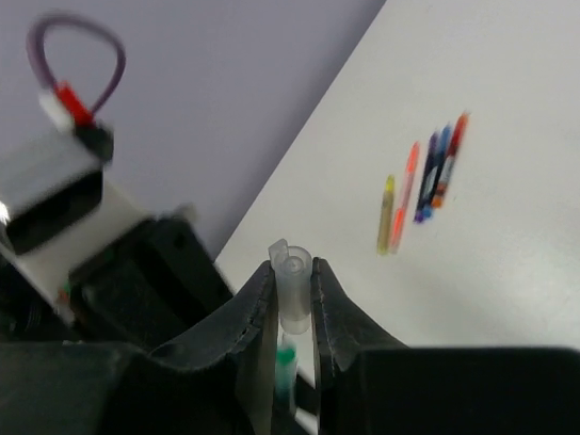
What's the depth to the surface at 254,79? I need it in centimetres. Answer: 73.2
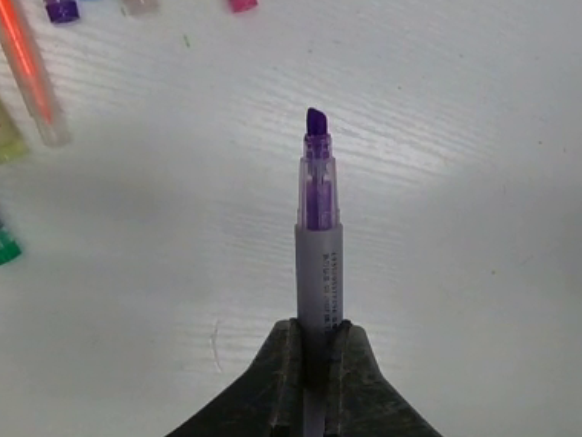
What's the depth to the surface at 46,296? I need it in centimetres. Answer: 21.8
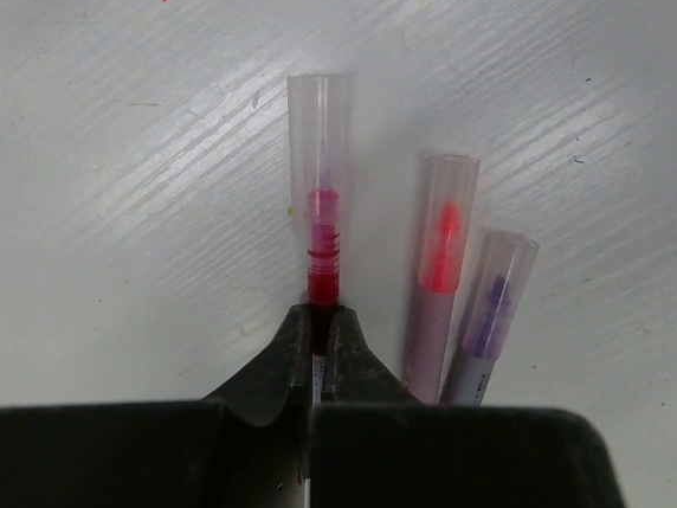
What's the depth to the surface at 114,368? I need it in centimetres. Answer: 15.9
